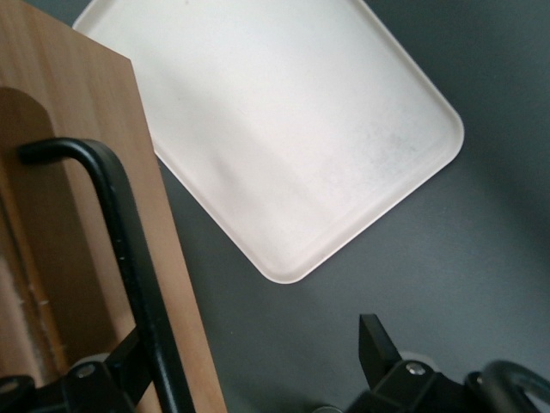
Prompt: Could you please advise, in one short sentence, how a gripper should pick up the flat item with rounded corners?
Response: Grip it firmly by its raised rim and keep it level while lifting.

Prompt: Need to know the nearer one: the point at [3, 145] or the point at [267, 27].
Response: The point at [3, 145]

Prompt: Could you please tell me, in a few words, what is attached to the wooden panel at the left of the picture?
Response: A black bar handle

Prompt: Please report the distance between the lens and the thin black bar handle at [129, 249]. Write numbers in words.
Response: Eleven centimetres

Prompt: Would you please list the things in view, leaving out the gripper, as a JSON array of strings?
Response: ["cream tray", "wooden panel", "black bar handle", "grey surface"]

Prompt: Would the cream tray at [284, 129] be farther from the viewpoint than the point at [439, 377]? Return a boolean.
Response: True

